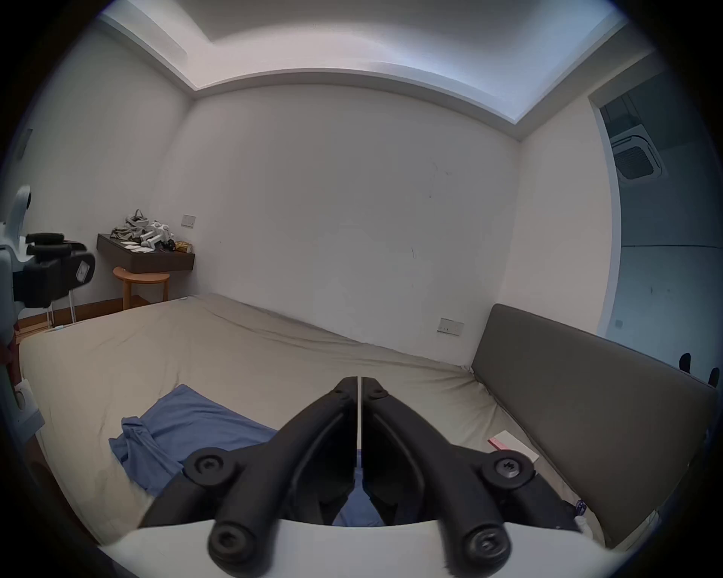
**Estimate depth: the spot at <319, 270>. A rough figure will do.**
Roughly 134 cm.

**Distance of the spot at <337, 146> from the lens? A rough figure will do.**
Roughly 124 cm.

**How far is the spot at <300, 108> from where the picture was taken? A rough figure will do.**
Roughly 121 cm.

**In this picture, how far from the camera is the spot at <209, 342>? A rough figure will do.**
Roughly 76 cm.

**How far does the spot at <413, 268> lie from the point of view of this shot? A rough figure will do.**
Roughly 132 cm.

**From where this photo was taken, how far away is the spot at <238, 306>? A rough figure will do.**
Roughly 130 cm.

